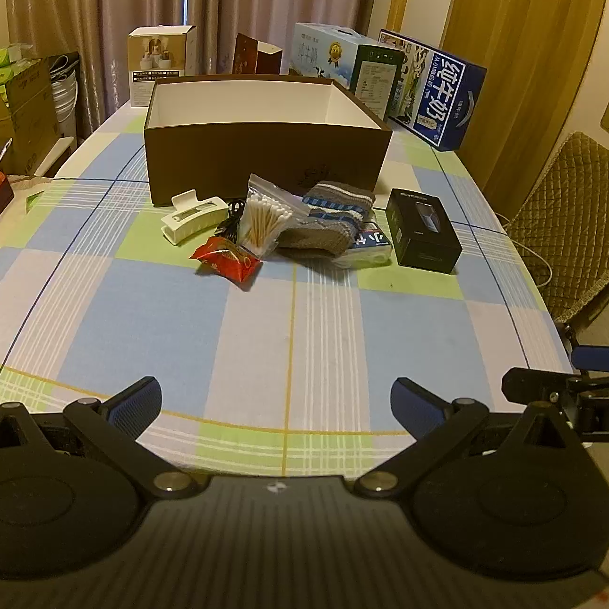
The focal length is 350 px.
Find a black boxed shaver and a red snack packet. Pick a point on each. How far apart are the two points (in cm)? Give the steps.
Black boxed shaver: at (423, 234), depth: about 41.6 cm
Red snack packet: at (227, 263), depth: about 37.7 cm
Offset in the image plane: about 24.4 cm
Depth offset = 41.6 - 37.7 = 3.9 cm
Distance = sqrt(offset in the image plane^2 + depth offset^2) = sqrt(24.4^2 + 3.9^2) = 24.7 cm
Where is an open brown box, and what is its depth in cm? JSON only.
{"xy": [267, 160], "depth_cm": 45.1}
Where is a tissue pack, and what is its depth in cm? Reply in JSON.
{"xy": [371, 248], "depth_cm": 41.1}
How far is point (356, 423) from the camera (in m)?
0.292
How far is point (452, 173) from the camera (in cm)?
63.8
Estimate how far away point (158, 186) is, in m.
0.441
